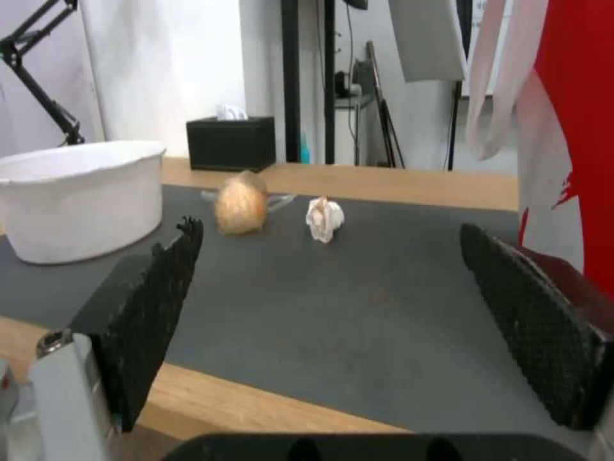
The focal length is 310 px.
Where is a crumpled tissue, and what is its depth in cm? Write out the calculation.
Pixel: (323, 219)
Edge pixels: (305, 214), (341, 225)
Apparent span = √((341 - 305)² + (225 - 214)²) = 38 px
Actual span ≈ 5.7 cm
Depth = focal length × actual span / apparent span = 310 × 5.7 / 38 = 46.5 cm
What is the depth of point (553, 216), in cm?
22.0
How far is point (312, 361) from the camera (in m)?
0.27
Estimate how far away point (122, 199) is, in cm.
41.3
